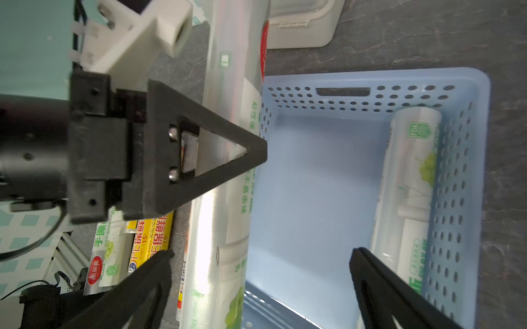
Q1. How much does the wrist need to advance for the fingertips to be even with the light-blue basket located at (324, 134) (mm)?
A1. approximately 228 mm

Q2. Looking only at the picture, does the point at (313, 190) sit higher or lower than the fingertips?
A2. higher

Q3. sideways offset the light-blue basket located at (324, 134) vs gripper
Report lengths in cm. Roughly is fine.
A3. 10 cm right

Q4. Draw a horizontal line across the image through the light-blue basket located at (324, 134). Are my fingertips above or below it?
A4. below

